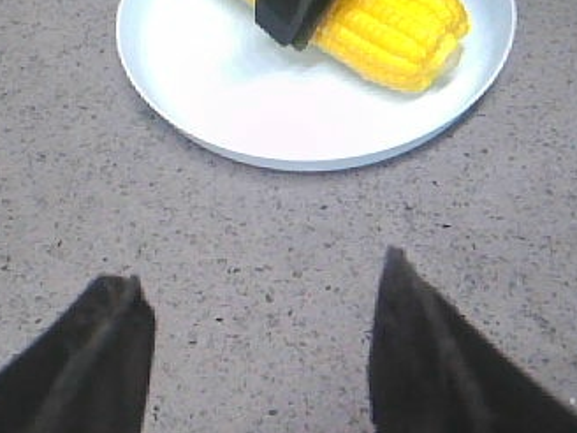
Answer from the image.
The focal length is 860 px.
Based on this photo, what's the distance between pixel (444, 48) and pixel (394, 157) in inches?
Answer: 2.0 inches
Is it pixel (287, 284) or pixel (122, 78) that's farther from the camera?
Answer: Pixel (122, 78)
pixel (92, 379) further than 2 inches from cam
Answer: Yes
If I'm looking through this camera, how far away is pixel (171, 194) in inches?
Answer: 14.3 inches
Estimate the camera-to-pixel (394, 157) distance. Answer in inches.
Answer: 14.4 inches
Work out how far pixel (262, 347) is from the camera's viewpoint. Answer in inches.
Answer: 12.7 inches
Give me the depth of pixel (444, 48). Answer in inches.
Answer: 14.0 inches
